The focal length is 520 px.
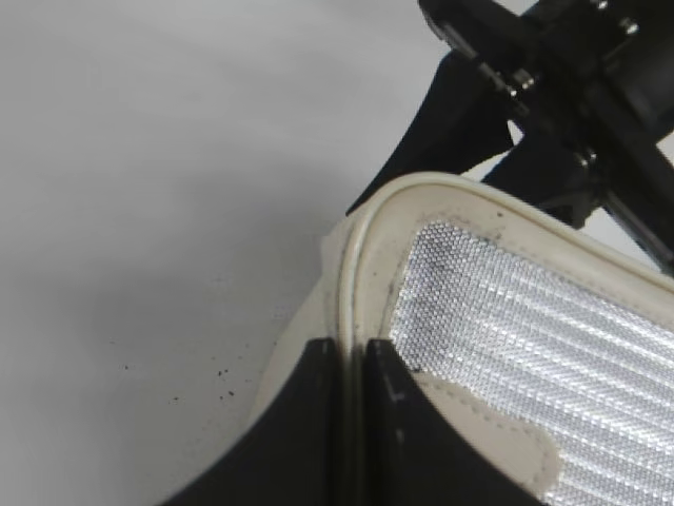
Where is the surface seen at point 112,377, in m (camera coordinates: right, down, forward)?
(-0.103, 0.065, 0.240)

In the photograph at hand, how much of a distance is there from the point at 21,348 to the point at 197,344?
0.252 feet

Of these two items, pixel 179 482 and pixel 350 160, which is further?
pixel 350 160

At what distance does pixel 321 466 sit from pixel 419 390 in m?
0.03

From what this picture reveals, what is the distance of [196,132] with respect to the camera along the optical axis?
29.9 cm

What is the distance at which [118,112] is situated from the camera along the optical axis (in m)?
0.29

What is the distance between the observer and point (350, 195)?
30.2 centimetres

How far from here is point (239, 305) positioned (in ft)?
0.87

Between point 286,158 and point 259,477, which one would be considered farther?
point 286,158

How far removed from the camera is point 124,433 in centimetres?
23.2

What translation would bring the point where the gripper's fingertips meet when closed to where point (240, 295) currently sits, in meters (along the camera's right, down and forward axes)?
(-0.052, -0.005, 0.147)

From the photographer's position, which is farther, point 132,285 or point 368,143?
point 368,143

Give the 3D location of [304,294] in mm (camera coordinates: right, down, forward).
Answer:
(-17, 31, 274)

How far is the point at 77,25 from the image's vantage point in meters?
0.31

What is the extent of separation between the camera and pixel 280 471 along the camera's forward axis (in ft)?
0.23

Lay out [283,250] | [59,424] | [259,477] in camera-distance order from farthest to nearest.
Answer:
[283,250], [59,424], [259,477]

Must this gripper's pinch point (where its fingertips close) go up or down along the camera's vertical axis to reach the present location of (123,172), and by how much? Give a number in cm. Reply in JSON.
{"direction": "up", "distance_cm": 7.0}

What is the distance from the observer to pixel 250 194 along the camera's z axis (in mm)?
290

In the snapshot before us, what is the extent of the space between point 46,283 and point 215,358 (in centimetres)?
8.8

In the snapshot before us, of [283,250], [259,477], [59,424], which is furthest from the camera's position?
[283,250]

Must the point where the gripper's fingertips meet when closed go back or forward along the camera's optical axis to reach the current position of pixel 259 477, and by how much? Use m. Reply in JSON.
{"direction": "back", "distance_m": 0.052}

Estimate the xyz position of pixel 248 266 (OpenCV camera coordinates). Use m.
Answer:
(-0.047, 0.016, 0.273)

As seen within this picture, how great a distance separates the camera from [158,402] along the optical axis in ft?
0.79

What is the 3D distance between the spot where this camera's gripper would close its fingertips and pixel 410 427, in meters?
0.04

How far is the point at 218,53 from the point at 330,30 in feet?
0.25

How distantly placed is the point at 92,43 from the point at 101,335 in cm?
17.5

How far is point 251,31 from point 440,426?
0.31 m
